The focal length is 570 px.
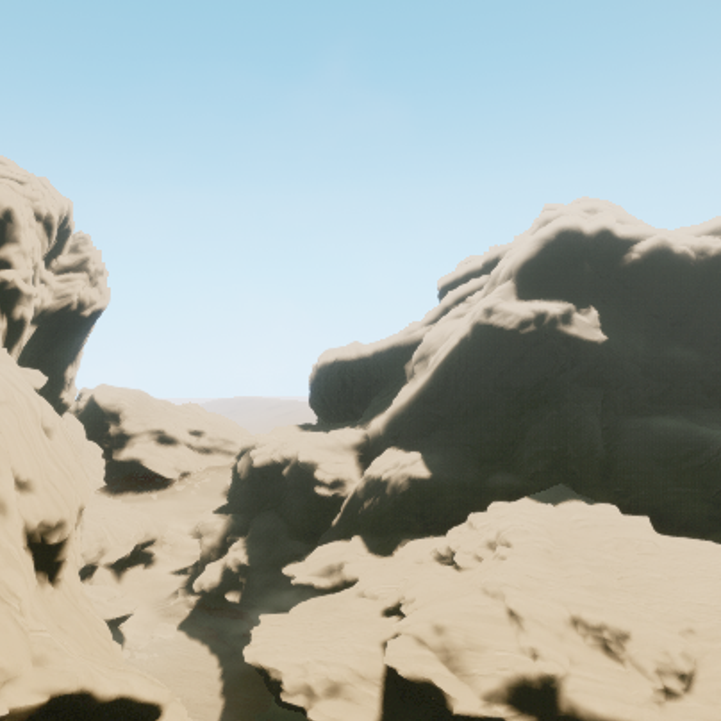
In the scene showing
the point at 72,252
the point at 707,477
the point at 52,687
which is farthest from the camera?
the point at 72,252

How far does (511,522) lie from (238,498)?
43.7m

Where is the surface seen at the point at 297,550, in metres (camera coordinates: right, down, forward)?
(-7.24, 21.72, 62.21)

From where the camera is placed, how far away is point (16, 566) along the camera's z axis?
2240cm

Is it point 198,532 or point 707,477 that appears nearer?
point 707,477

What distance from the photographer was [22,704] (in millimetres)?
18418

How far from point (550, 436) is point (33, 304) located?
162 feet

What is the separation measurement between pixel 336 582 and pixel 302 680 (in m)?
18.9

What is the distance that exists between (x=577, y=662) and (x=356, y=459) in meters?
41.5

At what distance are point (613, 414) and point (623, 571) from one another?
88.2ft

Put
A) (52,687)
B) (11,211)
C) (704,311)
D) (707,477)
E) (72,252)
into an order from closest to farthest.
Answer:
(52,687) < (11,211) < (707,477) < (72,252) < (704,311)

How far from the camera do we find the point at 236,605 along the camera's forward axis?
58.0m

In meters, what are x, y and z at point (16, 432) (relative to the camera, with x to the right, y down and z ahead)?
(-17.98, 3.82, 28.09)

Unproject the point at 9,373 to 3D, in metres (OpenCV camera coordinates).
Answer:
(-20.91, 0.86, 32.37)

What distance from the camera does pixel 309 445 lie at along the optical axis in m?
68.1

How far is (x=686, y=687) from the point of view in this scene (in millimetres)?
29820

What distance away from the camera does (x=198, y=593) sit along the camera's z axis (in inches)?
2526

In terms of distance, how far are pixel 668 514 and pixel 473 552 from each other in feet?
71.8

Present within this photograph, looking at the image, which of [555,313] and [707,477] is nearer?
[707,477]

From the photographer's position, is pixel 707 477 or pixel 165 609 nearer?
pixel 707 477

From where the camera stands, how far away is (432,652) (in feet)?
103

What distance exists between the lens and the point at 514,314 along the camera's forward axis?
66056 mm

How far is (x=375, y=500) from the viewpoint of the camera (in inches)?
2255
